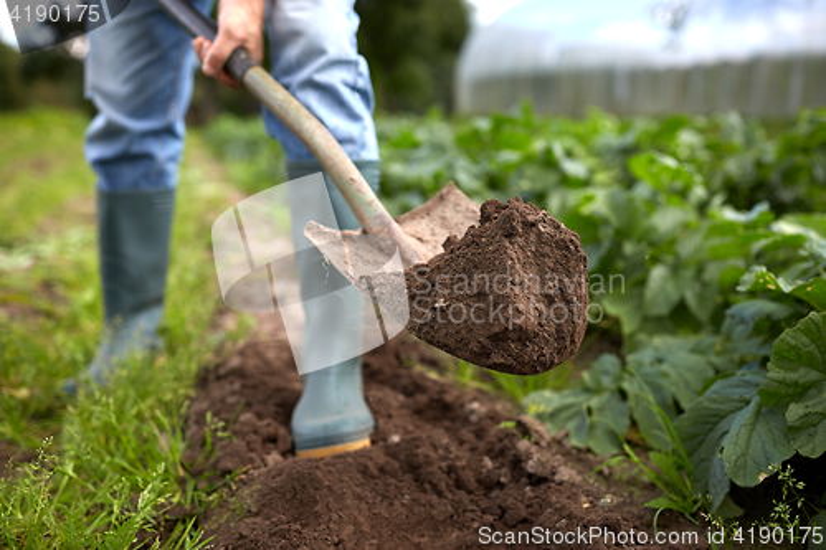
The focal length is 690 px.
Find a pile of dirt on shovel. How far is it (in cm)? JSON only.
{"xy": [504, 291], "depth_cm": 67.7}
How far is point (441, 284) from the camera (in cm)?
71.9
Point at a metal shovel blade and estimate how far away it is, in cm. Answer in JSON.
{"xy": [384, 250], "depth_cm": 81.2}
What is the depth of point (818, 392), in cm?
70.7
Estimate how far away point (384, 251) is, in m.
0.81
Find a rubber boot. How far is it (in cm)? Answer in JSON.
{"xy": [337, 382], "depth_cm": 90.0}
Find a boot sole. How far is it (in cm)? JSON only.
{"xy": [334, 450], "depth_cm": 87.3}
